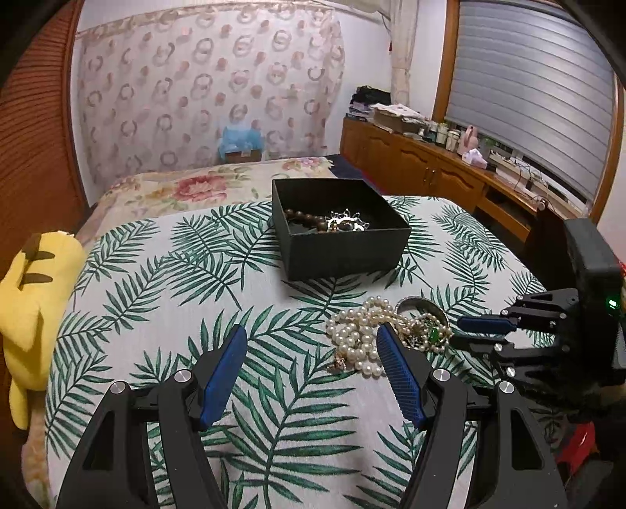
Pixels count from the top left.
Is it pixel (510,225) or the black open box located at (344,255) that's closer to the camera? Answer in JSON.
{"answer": "black open box located at (344,255)"}

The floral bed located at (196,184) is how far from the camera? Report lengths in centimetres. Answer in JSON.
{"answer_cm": 103.9}

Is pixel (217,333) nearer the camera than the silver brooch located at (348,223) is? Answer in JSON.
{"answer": true}

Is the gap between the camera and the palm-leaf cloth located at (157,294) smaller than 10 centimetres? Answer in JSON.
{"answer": false}

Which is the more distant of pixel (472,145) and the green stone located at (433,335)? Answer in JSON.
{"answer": "pixel (472,145)"}

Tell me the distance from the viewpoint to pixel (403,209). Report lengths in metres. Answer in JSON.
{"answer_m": 0.388}

